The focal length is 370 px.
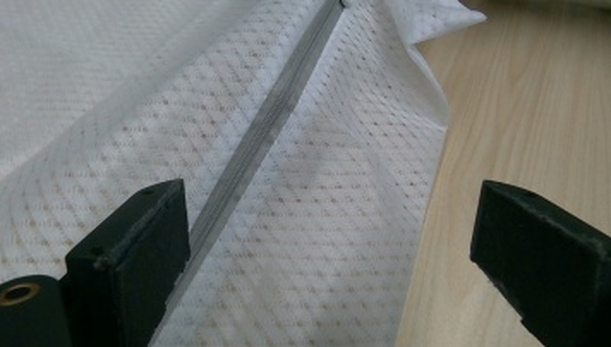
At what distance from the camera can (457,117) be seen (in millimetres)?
215

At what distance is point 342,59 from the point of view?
207 mm

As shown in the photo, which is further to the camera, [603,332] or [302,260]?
[302,260]

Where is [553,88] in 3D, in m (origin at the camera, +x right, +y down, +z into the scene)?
(0.158, -0.054, 0.240)

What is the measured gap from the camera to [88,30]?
0.231 meters

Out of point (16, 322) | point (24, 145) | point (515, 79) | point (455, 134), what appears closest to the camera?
point (16, 322)

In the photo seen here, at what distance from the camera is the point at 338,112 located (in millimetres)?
199

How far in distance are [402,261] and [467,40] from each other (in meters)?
0.183

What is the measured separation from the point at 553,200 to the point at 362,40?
0.130 metres

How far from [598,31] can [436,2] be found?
0.169 meters

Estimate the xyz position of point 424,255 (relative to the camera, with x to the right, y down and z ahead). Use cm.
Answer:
(5.1, 3.5, 16.1)

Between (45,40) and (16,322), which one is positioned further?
(45,40)

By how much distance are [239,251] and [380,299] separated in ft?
0.197

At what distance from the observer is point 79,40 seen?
0.735ft

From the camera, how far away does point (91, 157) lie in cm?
14.9

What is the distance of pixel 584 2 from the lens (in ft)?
1.020

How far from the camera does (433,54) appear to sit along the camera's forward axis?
24.9 cm

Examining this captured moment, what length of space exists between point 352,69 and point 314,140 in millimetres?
51

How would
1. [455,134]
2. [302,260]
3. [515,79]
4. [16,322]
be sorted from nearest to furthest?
[16,322], [302,260], [455,134], [515,79]

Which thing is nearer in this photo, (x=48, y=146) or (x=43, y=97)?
(x=48, y=146)

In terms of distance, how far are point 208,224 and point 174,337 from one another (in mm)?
45

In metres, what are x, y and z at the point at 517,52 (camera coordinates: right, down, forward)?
(0.147, -0.084, 0.260)

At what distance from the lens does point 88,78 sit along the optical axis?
0.675 ft
